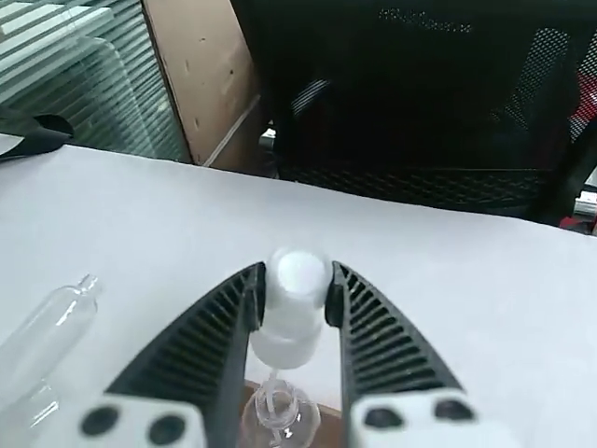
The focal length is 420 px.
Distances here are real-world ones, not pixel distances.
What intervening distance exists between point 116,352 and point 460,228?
1.148 feet

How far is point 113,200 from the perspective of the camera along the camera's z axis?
0.500 meters

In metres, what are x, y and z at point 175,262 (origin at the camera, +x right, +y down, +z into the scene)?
(-0.132, 0.039, 0.423)

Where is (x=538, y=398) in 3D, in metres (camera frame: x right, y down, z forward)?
(0.170, 0.128, 0.310)

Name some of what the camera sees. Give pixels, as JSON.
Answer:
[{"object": "open bottle", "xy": [274, 411]}]

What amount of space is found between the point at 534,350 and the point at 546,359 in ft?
0.034

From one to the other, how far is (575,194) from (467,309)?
250 mm

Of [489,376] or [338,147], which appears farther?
[338,147]

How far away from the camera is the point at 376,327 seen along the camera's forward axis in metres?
0.108

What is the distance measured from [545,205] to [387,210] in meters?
0.217

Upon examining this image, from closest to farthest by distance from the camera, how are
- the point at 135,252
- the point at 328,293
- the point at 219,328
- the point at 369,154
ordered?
the point at 219,328 → the point at 328,293 → the point at 135,252 → the point at 369,154

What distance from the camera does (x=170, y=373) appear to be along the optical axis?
88 mm

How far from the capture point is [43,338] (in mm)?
361

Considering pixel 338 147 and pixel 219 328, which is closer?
pixel 219 328

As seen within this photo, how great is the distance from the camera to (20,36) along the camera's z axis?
2.300ft

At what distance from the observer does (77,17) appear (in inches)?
31.03

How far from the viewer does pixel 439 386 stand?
0.085 metres

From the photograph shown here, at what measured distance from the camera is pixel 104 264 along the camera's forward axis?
42.4 cm
